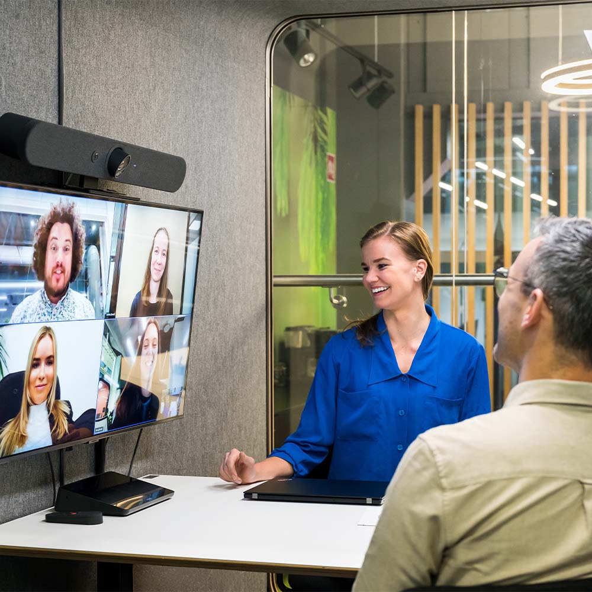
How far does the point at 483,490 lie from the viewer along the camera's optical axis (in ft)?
3.32

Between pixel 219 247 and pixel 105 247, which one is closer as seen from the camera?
pixel 105 247

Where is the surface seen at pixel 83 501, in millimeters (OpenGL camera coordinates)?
(-546, -529, -2031)

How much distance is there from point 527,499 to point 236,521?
1.07m

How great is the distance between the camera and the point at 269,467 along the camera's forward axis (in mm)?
2369

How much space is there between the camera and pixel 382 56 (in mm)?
3641

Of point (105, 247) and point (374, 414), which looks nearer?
point (105, 247)

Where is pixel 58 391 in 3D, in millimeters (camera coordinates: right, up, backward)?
(-594, -238, -1976)

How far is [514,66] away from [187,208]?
5.92ft

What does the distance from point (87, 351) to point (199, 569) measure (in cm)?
136

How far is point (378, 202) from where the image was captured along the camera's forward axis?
3.64 meters

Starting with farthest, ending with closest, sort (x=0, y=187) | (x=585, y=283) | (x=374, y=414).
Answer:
(x=374, y=414)
(x=0, y=187)
(x=585, y=283)

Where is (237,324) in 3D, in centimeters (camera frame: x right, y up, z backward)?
(-25, -12, -337)

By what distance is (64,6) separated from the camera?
7.23 ft

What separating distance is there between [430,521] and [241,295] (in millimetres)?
2456

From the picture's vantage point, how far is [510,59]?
11.4ft

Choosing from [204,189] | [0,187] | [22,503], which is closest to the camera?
[0,187]

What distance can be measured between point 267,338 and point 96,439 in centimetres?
162

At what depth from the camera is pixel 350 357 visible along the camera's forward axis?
262 centimetres

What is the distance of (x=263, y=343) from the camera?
367cm

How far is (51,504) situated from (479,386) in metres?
1.35

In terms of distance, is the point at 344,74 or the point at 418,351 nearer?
the point at 418,351

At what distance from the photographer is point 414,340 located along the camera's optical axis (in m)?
2.62
